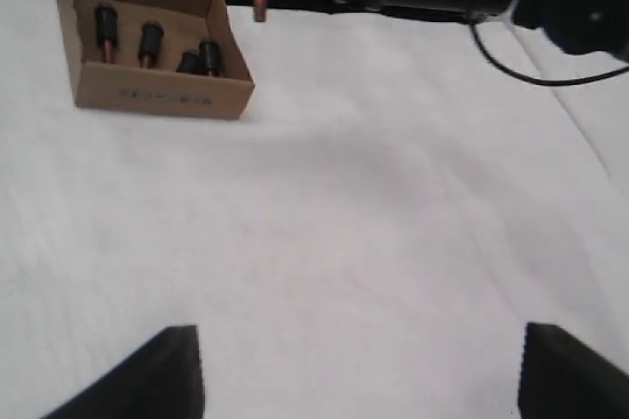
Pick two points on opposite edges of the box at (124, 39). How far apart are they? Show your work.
Physical size ~ 15.4 cm
Endpoints: (63, 39), (234, 39)
Size in the image = 234 - 63 = 171 px
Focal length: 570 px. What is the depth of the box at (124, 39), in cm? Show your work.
Distance from the camera = focal length * physical size / size in the image = 570 * 15.4 / 171 = 51.3 cm
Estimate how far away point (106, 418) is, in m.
0.081
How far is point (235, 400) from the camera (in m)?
0.415
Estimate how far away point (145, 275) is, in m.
0.435
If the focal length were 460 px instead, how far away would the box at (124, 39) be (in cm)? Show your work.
Distance from the camera = focal length * physical size / size in the image = 460 * 15.4 / 171 = 41.4 cm
